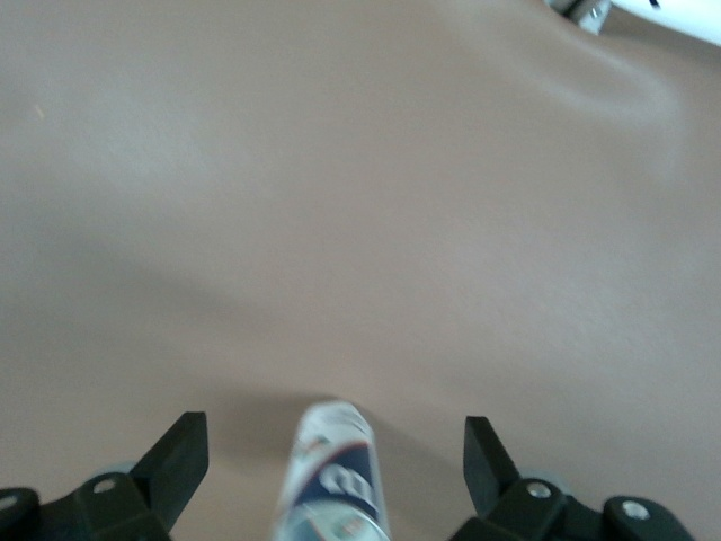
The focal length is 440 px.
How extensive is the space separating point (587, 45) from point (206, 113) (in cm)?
40.2

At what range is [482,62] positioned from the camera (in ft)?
1.483

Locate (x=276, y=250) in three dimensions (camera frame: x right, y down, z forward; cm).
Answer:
(-9.0, -2.5, 44.9)

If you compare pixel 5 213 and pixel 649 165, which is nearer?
pixel 5 213

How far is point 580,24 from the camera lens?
448mm

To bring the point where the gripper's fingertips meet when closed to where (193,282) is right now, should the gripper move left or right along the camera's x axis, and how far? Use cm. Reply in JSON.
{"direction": "left", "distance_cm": 16.5}

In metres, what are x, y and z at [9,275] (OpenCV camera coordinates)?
(-0.358, 0.000, 0.438)

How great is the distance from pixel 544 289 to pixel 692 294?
0.166 meters

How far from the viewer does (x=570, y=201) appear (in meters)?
0.462

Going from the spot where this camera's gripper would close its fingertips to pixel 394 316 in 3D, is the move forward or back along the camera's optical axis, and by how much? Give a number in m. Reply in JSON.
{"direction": "forward", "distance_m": 0.293}

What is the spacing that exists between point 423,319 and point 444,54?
0.276 m

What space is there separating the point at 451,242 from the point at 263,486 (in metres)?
0.324

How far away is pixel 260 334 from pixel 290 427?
0.103 meters

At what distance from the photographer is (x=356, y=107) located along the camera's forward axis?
0.447 metres

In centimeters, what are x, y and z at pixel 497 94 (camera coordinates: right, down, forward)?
(13.9, -18.9, 45.4)

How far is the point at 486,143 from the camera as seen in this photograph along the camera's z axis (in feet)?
1.493

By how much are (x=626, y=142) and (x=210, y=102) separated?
0.439 metres

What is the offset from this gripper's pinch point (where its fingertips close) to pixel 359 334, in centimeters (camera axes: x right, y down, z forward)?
(0.6, -0.1, 29.2)

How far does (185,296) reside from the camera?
447mm

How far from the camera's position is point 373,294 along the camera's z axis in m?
0.455

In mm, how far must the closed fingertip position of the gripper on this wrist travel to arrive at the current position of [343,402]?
303

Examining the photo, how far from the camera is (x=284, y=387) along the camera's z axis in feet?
1.492

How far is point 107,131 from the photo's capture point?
1.433 ft

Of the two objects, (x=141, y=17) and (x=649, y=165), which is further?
(x=649, y=165)
